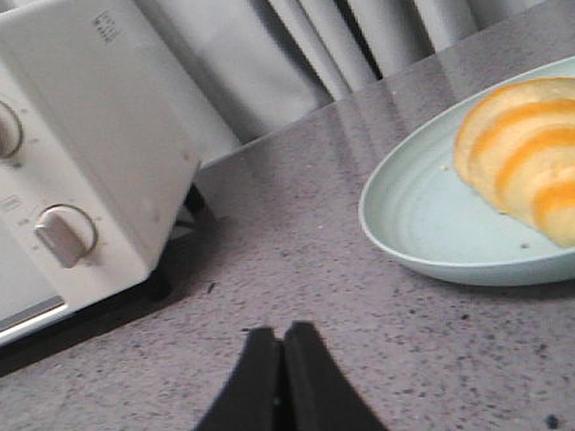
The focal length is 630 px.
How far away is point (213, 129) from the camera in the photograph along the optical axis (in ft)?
2.270

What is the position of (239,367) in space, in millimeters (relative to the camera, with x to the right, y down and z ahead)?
(-7, 23, 96)

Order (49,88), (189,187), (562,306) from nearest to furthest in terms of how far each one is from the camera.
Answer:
(562,306) → (49,88) → (189,187)

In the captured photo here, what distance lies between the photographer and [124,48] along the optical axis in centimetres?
50.7

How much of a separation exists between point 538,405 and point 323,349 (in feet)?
0.469

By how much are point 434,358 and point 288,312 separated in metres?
0.102

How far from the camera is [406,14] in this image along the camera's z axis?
2.107 feet

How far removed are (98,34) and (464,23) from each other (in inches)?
14.18

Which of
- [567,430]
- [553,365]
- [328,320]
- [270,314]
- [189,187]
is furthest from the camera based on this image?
[189,187]

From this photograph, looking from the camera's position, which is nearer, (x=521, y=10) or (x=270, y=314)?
(x=270, y=314)

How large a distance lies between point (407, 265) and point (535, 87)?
0.359 feet

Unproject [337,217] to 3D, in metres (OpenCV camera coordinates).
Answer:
(0.033, 0.001, 0.414)

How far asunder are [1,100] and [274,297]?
18.9 cm

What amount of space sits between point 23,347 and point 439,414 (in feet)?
1.167

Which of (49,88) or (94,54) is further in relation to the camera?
(94,54)

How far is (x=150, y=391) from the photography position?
342 millimetres

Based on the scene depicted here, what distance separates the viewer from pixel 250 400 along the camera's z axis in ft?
0.284

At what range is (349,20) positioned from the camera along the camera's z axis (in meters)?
0.646

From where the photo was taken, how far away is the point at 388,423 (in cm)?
24.0

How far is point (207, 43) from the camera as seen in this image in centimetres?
67.4

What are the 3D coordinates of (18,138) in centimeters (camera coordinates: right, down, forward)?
(-15.3, -4.4, 36.2)

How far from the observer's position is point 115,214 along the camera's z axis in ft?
1.273

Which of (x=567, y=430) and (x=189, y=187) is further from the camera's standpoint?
(x=189, y=187)
